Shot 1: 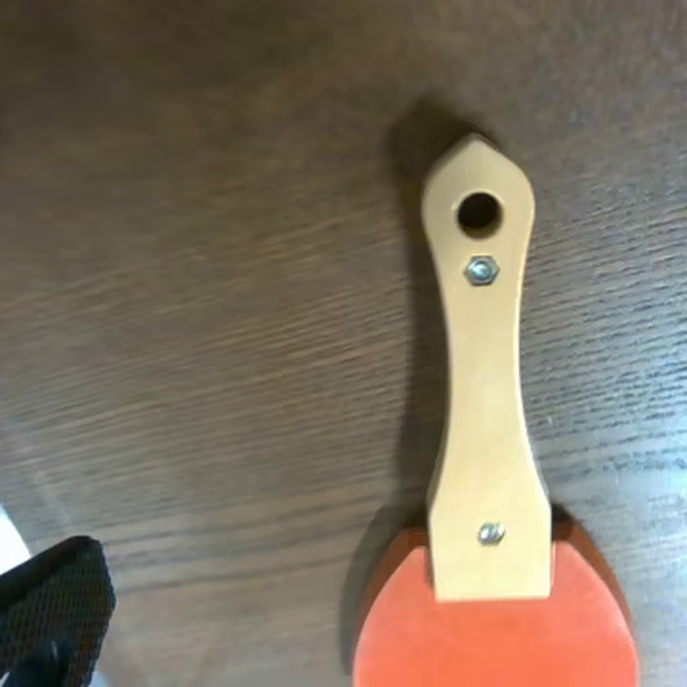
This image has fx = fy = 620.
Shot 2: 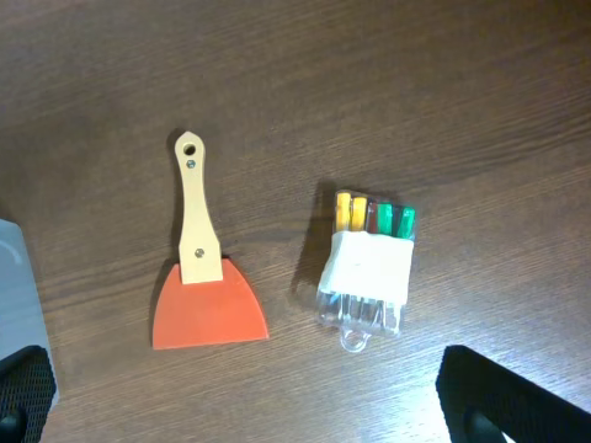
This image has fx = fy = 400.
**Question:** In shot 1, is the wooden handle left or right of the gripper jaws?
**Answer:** Right

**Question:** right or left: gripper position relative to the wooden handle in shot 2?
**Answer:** Right

